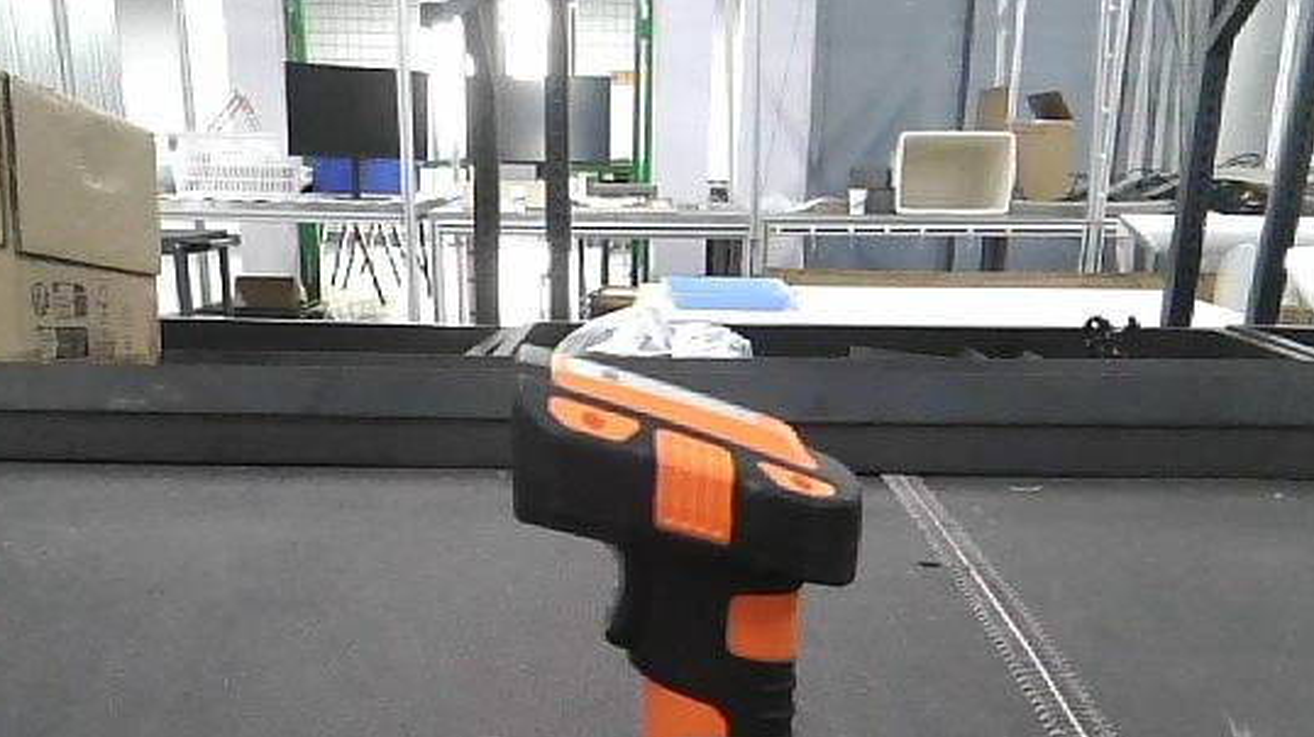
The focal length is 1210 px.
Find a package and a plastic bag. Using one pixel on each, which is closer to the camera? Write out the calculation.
Package: pixel (6, 218), depth ~ 94.0 cm
Plastic bag: pixel (636, 333), depth ~ 169.8 cm
Compare the depths: 94.0 < 169.8
Closer to the camera: package
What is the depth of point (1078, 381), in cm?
91.2
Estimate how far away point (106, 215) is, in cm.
109.9
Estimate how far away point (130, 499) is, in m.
0.851
